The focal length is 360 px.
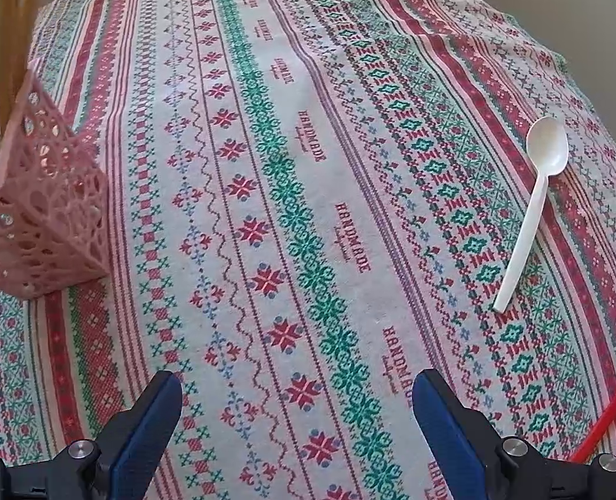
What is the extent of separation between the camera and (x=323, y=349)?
0.553 ft

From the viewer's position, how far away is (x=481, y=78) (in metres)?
0.251

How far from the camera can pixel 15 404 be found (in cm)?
14.6

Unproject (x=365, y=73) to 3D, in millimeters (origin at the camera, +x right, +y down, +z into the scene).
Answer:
(42, -131, 244)

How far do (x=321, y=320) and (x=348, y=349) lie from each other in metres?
0.019

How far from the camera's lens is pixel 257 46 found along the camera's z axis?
0.263 m

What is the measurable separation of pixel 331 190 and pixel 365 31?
0.182 meters

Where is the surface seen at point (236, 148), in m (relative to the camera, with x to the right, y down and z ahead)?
(-0.043, -0.062, 0.213)

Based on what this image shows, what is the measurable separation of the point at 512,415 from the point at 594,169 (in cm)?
21.1

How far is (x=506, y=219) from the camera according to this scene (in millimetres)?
199

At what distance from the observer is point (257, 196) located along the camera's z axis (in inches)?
7.87

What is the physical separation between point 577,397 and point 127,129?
13.23 inches

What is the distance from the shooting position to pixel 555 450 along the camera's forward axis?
14.6 cm

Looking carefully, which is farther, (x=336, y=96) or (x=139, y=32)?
(x=139, y=32)

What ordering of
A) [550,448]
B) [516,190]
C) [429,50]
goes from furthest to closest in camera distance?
[429,50], [516,190], [550,448]

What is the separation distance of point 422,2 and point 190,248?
0.341 metres

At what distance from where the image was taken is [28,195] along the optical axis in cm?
10.8

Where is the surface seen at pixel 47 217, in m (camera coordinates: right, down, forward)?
(-0.108, -0.016, 0.122)

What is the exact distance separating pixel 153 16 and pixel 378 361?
37.6 centimetres

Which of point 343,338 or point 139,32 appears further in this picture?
point 139,32

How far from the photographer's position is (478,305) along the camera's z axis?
179 mm

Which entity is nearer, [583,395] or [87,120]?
[583,395]

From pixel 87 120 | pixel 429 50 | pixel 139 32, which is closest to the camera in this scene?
pixel 87 120
